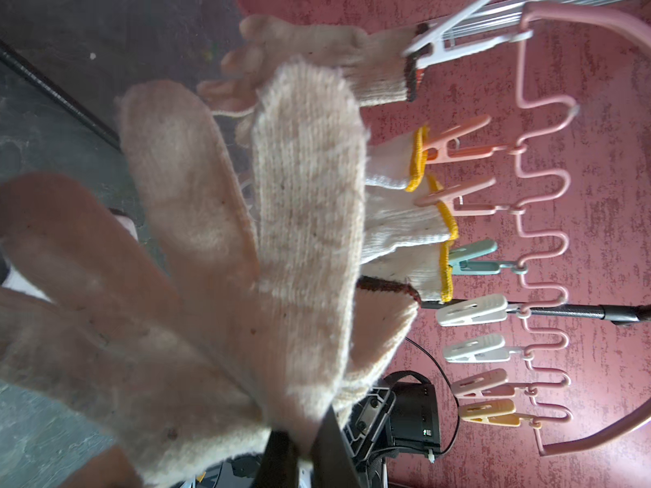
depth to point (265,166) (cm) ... 6.3
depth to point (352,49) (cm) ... 21.3
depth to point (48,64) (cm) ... 23.4
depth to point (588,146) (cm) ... 61.3
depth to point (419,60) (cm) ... 20.1
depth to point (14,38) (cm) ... 21.1
